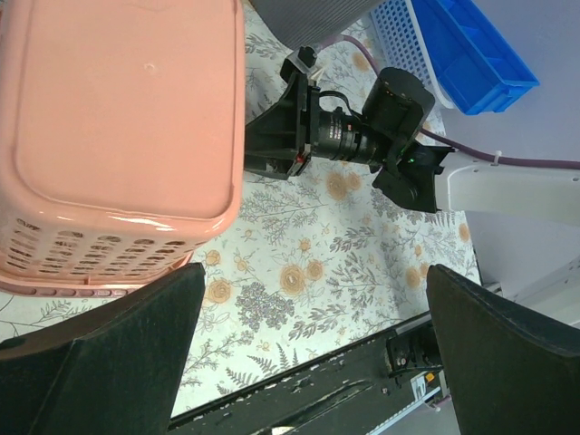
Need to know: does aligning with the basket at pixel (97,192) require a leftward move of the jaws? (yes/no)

Yes.

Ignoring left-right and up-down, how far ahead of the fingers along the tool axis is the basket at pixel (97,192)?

Roughly 7.6cm.

